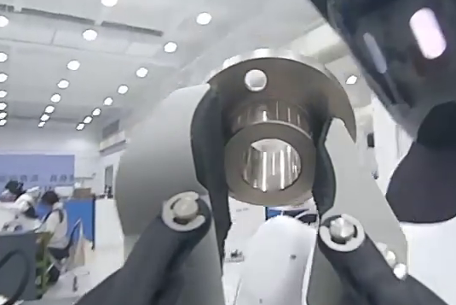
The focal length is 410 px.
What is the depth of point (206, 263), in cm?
9.0
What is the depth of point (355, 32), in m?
0.346
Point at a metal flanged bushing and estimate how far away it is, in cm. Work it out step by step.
Location: (279, 101)
Edges: (273, 52), (299, 202)
Apparent span = √((299 - 273)² + (202 - 52)²) = 152 px
Actual span ≈ 5.0 cm
Depth = focal length × actual span / apparent span = 410 × 5.0 / 152 = 13.5 cm
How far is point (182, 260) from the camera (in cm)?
8.3
